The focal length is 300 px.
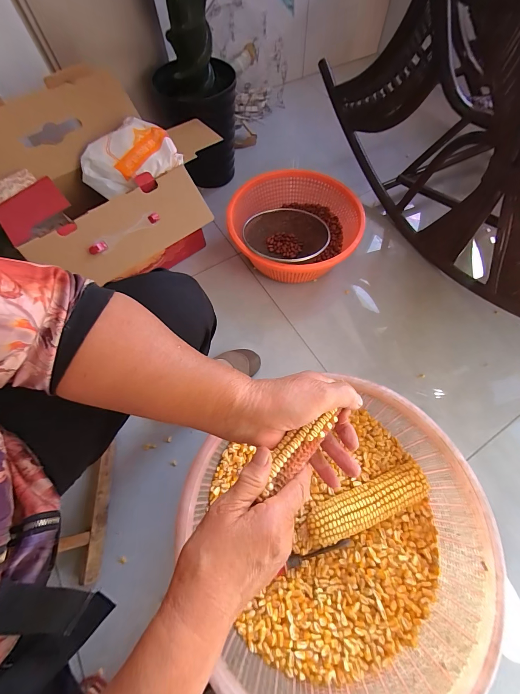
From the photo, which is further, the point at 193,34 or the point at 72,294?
the point at 193,34

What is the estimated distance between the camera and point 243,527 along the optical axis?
0.797 feet

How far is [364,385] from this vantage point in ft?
1.39

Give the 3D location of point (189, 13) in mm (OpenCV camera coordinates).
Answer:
(-141, -676, 557)

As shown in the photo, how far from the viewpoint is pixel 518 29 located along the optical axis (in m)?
0.39

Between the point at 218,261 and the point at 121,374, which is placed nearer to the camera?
the point at 121,374

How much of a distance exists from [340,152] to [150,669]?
1289mm

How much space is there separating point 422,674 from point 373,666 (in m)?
0.05

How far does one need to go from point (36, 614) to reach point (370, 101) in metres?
1.09

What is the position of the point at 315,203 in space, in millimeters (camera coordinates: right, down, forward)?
(173, -452, 890)

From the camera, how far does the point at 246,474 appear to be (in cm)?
26.7

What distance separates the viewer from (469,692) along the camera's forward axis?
0.30 m

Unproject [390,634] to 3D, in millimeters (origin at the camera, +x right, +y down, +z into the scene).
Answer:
(155, 335, 379)

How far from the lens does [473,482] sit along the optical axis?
36.8 centimetres

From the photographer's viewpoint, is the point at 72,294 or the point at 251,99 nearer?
the point at 72,294

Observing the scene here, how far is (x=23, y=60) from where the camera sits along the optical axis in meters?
0.67

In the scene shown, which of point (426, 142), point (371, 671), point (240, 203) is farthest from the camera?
point (426, 142)

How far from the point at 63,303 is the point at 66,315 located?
11 millimetres

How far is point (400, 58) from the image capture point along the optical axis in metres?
0.60

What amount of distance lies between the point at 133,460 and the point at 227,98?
92.8 cm

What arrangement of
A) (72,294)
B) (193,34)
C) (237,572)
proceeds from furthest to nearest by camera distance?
(193,34), (72,294), (237,572)

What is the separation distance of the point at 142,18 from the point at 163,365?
2.954ft

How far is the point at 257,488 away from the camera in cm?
26.4
